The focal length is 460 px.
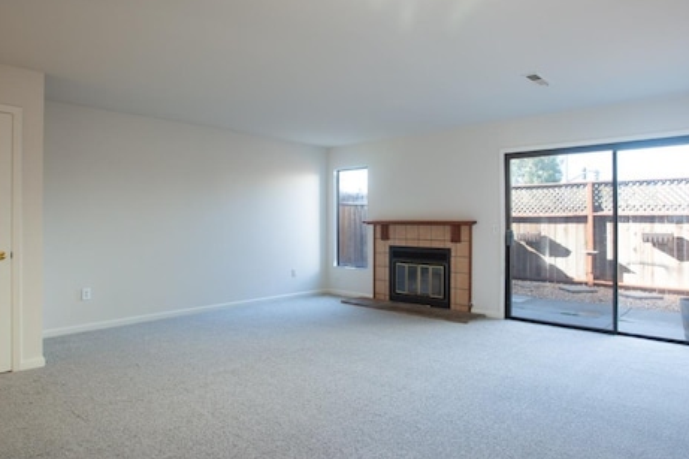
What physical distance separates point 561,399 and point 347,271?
449cm

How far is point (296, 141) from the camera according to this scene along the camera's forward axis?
6.89 m

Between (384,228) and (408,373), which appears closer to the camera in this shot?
(408,373)

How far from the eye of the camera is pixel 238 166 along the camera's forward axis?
6258 millimetres

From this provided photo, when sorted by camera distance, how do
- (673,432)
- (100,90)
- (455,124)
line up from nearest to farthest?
(673,432), (100,90), (455,124)

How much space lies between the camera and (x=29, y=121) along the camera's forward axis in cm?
373

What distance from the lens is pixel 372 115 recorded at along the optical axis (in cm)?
522

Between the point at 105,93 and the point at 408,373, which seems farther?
the point at 105,93

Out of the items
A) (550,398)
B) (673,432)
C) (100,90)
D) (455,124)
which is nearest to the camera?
(673,432)

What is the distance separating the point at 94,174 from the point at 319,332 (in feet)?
9.65

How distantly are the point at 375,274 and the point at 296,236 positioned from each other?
52.6 inches

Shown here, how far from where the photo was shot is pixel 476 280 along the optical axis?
18.9ft

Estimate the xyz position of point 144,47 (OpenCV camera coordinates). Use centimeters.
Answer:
(-141, -129, 323)

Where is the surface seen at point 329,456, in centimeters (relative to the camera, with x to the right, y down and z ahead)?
(-7, 112, 230)

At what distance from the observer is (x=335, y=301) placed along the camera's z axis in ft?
22.0

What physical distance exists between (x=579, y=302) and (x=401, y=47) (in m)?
3.61

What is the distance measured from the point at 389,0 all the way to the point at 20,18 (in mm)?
2236

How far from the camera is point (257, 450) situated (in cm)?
238

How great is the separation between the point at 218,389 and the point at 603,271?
4024mm

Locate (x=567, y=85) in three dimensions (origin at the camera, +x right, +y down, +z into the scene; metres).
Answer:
(2.00, -1.29, 4.02)

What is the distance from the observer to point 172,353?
13.4 feet

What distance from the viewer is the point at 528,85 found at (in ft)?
13.3
